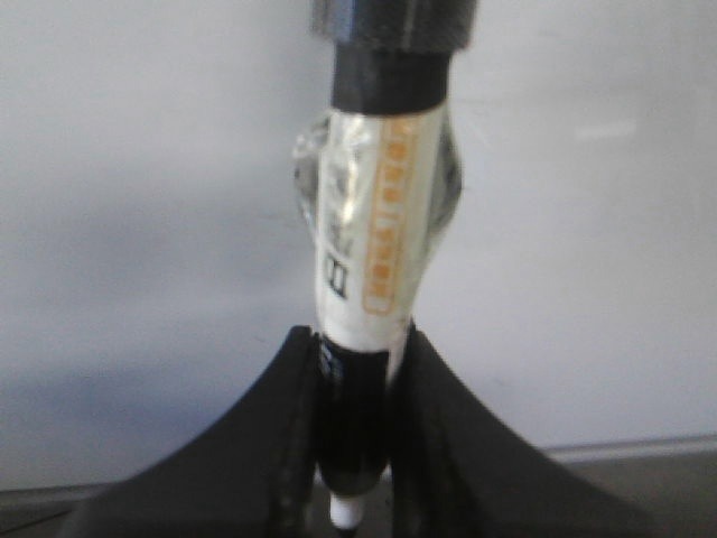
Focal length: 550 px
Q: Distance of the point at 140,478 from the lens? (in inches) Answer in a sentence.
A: It's about 2.6 in away.
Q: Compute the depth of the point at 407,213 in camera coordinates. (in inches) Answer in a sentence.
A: It's about 3.4 in away.
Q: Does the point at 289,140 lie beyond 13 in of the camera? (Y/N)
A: N
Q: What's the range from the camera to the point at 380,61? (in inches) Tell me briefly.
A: Around 2.9 in.
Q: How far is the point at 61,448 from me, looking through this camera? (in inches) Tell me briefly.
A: 9.2 in or so.
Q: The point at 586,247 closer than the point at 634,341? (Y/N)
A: Y
